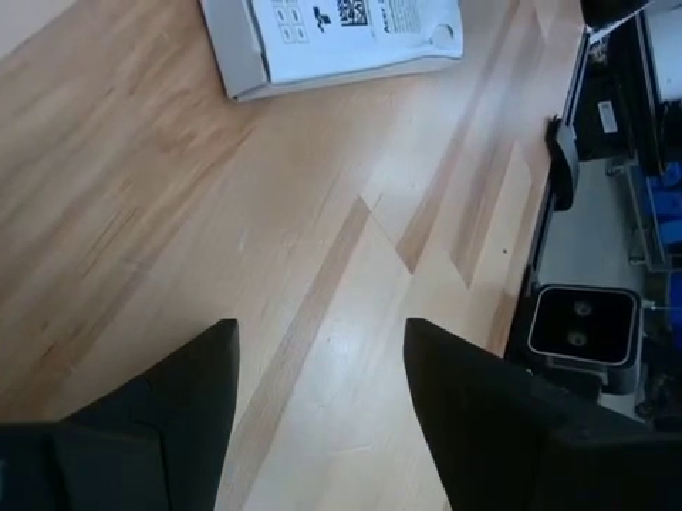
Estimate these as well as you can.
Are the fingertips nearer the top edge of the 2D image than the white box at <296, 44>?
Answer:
no
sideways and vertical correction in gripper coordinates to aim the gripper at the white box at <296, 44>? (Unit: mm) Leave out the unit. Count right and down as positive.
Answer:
[-7, -67]
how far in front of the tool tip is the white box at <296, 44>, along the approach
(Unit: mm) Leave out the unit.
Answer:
27
